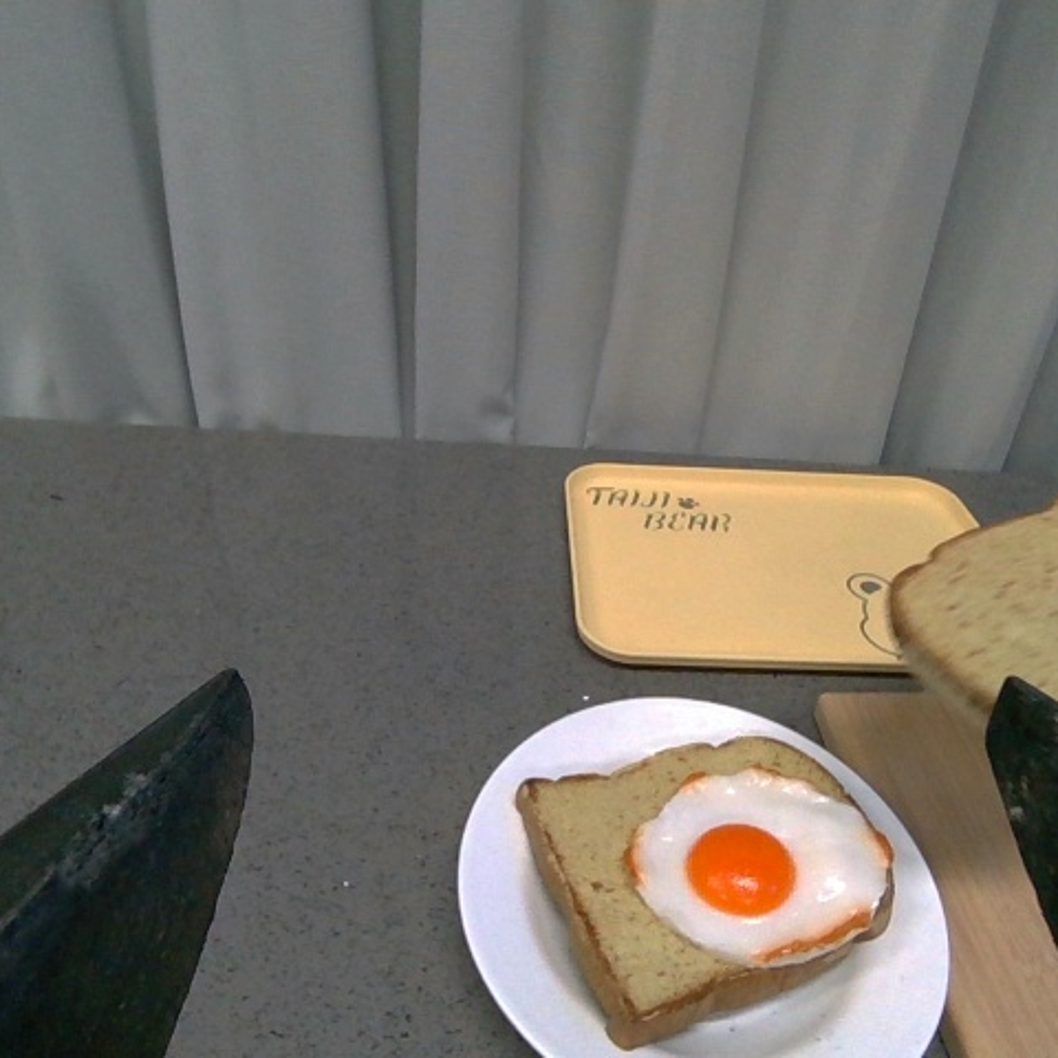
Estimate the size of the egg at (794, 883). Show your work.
True size ~ 8.7 cm
Opposite edges: (658, 816), (869, 921)
Size in the image = sqrt((869 - 658)**2 + (921 - 816)**2) = 236 px
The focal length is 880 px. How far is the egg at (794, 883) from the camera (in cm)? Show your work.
Distance = focal length * true size / size in the image = 880 * 8.7 / 236 = 32.4 cm
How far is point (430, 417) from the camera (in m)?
0.736
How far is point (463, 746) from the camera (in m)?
0.460
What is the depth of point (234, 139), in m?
0.613
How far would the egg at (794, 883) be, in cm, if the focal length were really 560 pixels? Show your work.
Distance = focal length * true size / size in the image = 560 * 8.7 / 236 = 20.6 cm
